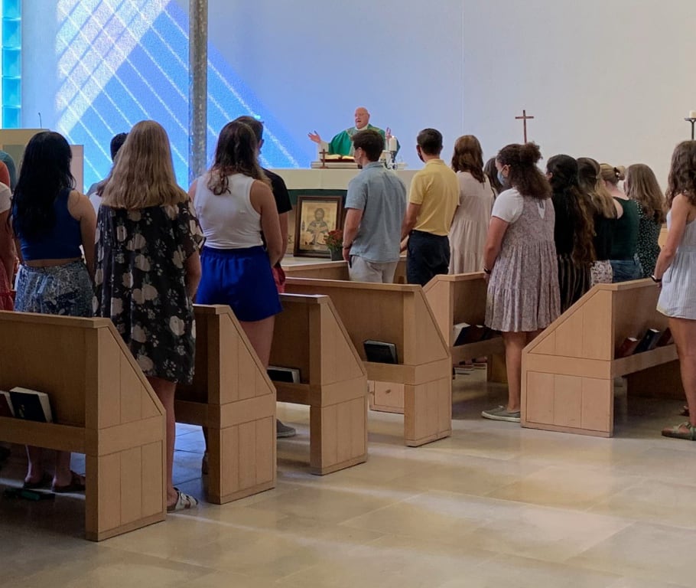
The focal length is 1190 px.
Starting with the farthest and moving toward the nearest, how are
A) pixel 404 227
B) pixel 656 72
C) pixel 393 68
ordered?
pixel 393 68 > pixel 656 72 > pixel 404 227

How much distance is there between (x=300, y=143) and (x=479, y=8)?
3.24 metres

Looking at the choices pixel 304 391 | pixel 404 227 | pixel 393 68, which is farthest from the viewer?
pixel 393 68

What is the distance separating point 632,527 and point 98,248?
7.46 feet

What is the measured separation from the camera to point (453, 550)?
13.6 ft

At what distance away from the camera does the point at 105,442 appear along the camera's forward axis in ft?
13.6

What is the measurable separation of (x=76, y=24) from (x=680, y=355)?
1343 centimetres

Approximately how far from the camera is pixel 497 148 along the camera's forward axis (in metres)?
12.8

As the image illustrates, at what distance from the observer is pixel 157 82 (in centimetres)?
1664

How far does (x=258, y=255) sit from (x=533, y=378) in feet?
6.41

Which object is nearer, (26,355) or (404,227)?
(26,355)

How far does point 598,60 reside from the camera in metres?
12.1

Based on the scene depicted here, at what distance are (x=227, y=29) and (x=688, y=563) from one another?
1278cm

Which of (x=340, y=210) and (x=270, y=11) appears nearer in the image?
(x=340, y=210)

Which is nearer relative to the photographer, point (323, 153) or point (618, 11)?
point (323, 153)

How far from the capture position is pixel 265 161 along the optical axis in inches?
610

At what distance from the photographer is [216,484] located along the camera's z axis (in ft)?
15.5

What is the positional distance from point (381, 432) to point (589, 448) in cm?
108

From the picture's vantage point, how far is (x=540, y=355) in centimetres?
630

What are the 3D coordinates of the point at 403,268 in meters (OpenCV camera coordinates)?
(0.38, -0.18, 8.12)

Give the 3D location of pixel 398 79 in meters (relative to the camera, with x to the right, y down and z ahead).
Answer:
(0.58, -2.51, 13.88)

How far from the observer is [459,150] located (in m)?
7.48

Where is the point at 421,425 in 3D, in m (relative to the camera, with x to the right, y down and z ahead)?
(0.37, 0.65, 5.88)
